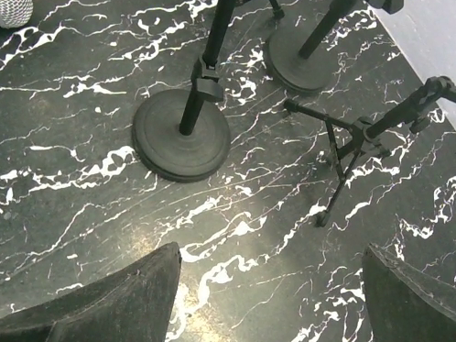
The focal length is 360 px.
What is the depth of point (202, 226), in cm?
41.4
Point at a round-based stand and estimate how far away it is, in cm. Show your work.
Pixel: (182, 159)
Opposite edges: (133, 136), (230, 136)
Size in the image = 230 - 133 = 97 px
Physical size ≈ 11.1 cm
Depth = focal length * physical size / size in the image = 360 * 11.1 / 97 = 41.2 cm
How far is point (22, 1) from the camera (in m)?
0.359
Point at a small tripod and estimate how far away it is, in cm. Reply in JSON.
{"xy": [279, 13], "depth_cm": 53.3}
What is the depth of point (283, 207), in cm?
46.3
